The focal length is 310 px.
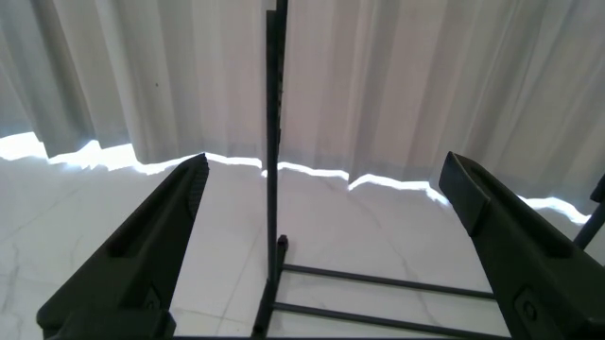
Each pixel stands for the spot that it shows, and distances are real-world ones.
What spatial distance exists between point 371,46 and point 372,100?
213 mm

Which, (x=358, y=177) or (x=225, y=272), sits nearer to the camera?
(x=225, y=272)

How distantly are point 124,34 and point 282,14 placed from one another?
3.193 ft

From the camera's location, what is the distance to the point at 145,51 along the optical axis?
4.028ft

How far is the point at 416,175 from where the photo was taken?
4.672ft

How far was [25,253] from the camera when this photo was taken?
0.925 metres

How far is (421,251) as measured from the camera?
1.073m

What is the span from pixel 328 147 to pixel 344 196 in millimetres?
253

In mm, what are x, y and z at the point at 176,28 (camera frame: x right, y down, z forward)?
(-491, -564, 1203)

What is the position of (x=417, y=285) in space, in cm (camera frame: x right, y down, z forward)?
(35.7, 35.0, 94.1)

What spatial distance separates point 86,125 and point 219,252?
3.130 feet

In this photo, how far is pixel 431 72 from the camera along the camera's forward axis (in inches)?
46.48

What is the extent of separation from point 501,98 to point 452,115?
18.2 cm

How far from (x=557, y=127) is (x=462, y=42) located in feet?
1.730

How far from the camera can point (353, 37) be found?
115.6cm

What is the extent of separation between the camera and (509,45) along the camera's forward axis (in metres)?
1.094

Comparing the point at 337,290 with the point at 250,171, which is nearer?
the point at 337,290

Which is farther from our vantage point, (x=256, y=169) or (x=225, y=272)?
(x=256, y=169)

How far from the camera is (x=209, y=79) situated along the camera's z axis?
1.312 m

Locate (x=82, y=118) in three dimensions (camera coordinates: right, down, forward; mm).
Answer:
(-988, -242, 1380)

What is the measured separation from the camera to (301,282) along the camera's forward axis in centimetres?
92.6
